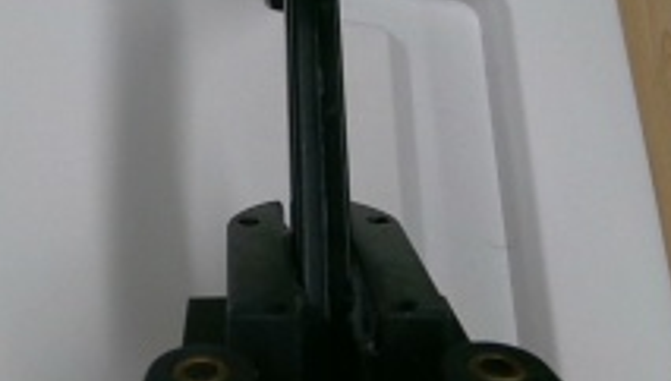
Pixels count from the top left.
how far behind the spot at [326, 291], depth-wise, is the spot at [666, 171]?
12.9in
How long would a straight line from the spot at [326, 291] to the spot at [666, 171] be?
14.9in
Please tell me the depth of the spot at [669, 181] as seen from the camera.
16.3in
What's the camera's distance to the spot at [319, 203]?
3.6in
